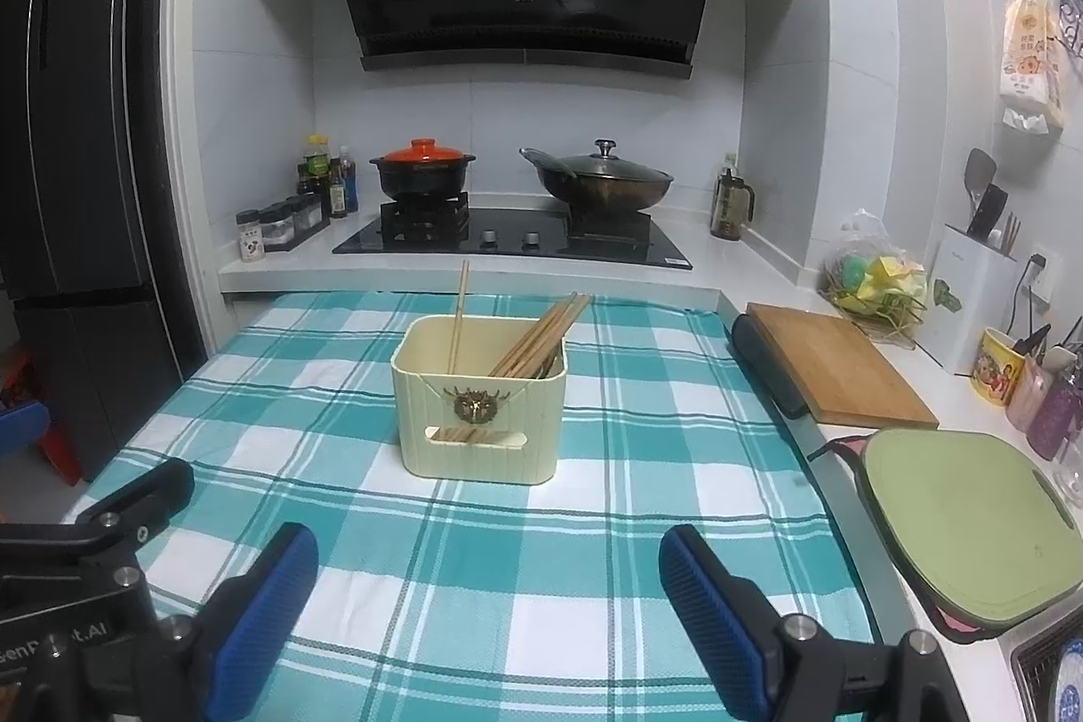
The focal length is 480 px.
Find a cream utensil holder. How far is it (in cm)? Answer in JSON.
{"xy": [518, 416], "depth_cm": 43.5}
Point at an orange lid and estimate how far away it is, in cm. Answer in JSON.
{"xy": [422, 148], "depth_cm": 100.6}
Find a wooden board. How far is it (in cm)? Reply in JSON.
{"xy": [848, 384], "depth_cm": 48.6}
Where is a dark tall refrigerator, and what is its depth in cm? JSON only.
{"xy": [109, 391], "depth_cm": 107.6}
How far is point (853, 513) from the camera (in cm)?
35.9
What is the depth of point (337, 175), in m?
1.226
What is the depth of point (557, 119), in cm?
118.4
